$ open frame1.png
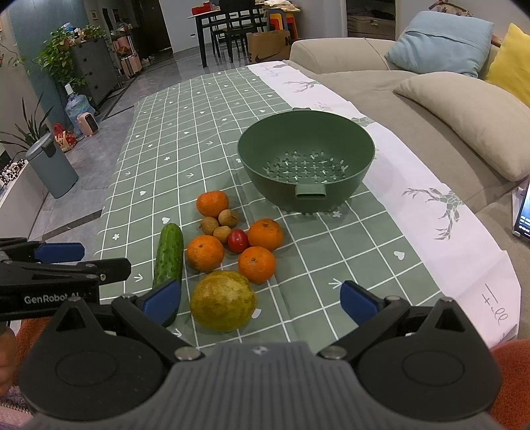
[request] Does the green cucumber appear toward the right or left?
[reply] Left
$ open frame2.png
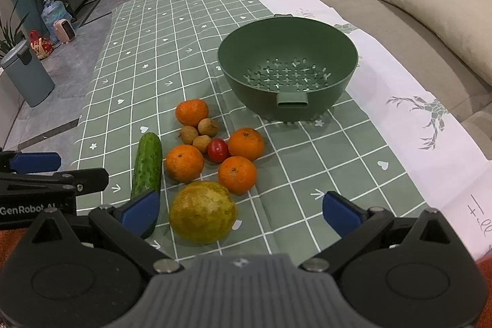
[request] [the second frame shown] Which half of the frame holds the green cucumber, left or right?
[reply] Left
